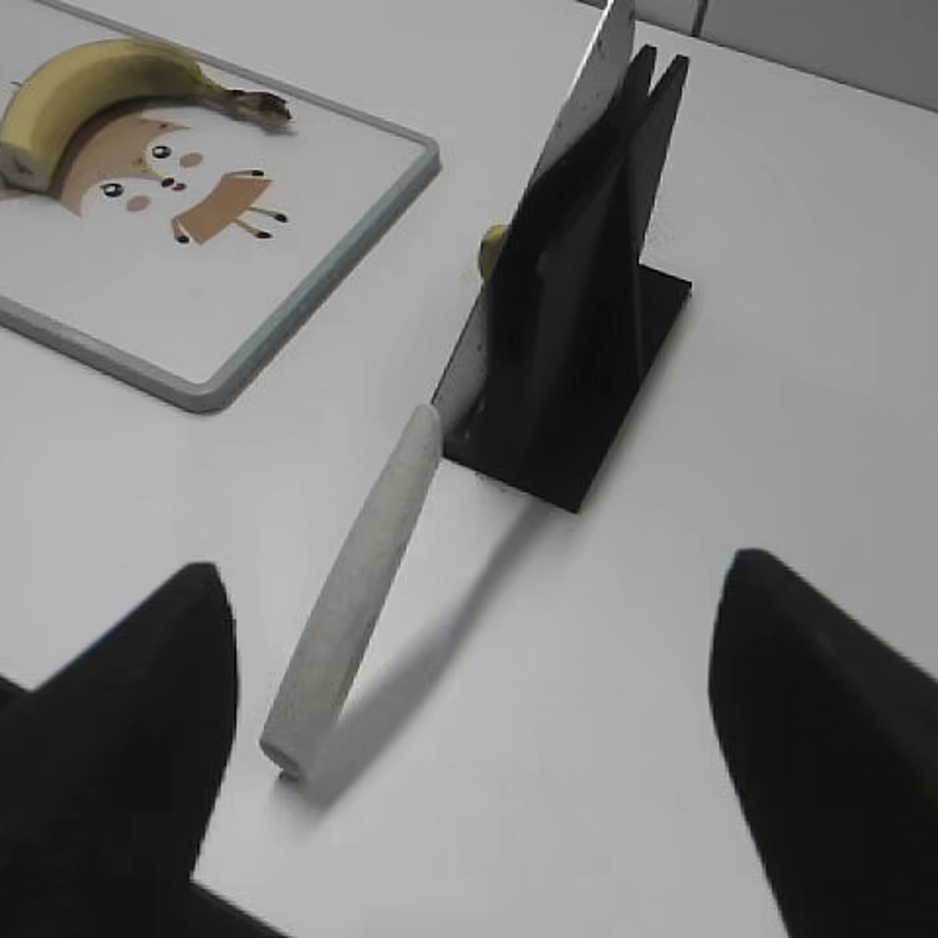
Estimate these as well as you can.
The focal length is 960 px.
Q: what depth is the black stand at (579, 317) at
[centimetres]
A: 39.2
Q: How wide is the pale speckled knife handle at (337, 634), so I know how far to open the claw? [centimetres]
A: 1.8
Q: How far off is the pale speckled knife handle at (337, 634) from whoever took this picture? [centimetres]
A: 29.4
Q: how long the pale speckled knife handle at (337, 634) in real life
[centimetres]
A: 12.1
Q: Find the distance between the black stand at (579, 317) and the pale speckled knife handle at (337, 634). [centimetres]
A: 16.9
